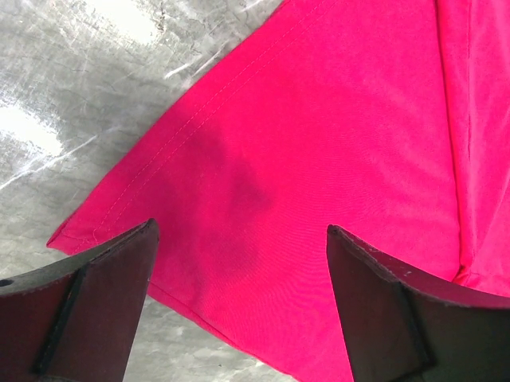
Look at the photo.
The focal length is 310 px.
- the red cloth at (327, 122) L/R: right
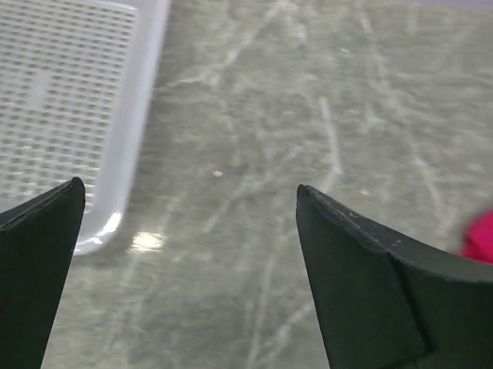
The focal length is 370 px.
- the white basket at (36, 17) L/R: left
